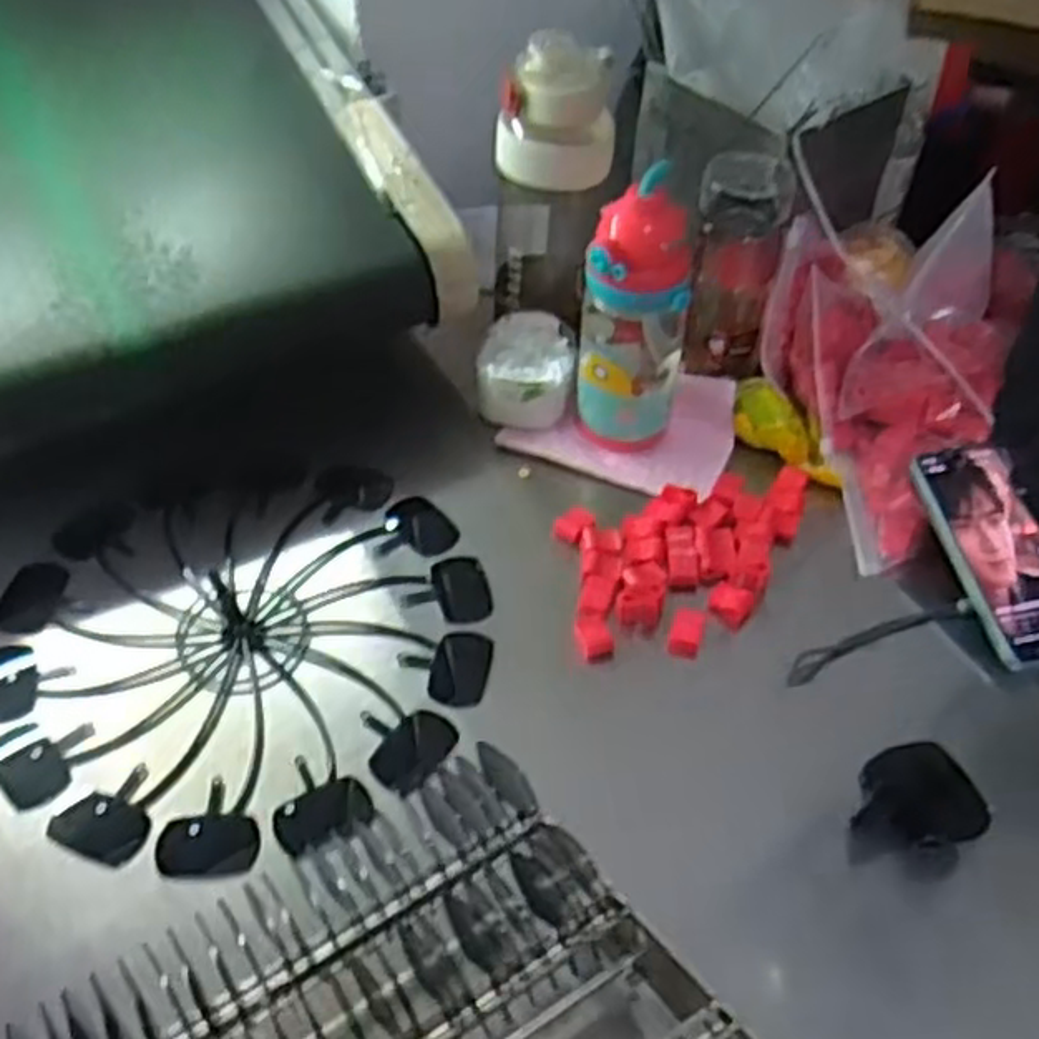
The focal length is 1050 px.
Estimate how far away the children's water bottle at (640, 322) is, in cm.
77.0
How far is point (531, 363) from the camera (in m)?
0.82
